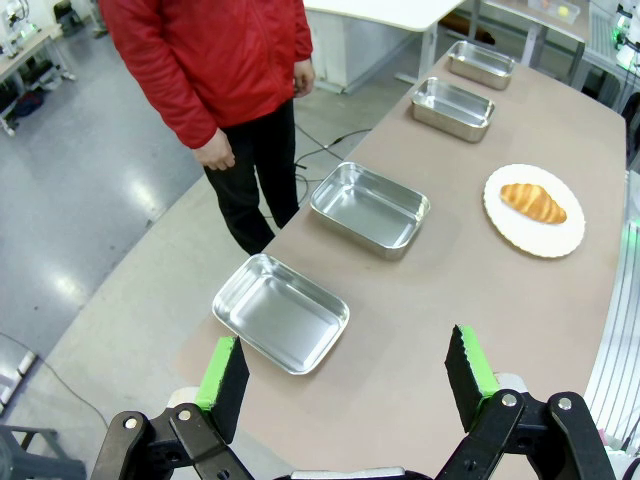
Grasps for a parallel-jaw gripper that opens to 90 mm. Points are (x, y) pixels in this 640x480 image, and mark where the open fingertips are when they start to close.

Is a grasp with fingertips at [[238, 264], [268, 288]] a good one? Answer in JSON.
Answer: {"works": true}

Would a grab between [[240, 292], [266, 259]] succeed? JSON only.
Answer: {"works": false, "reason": "slips"}

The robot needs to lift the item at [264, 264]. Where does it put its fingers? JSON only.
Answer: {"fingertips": [[280, 378], [288, 352]]}

